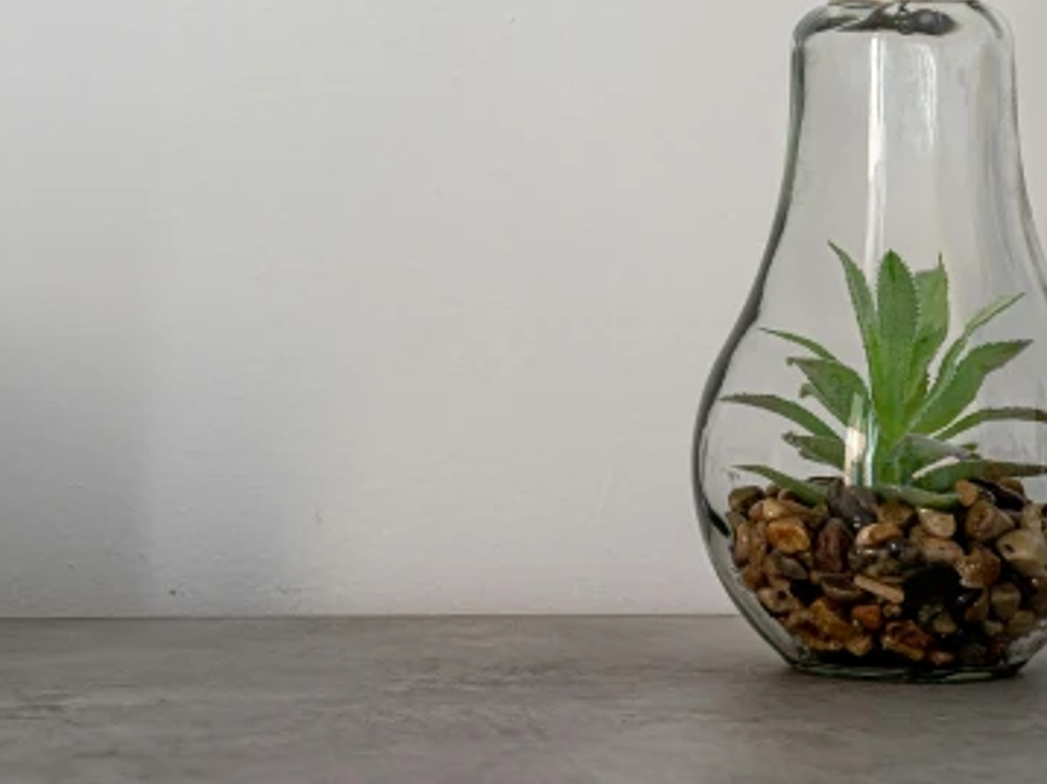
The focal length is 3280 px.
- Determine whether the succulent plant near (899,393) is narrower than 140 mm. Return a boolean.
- true
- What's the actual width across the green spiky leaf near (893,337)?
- 8 mm wide.
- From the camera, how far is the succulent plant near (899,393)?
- Looks like 722 mm.
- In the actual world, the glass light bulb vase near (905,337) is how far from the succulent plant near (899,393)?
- 13 mm or so.
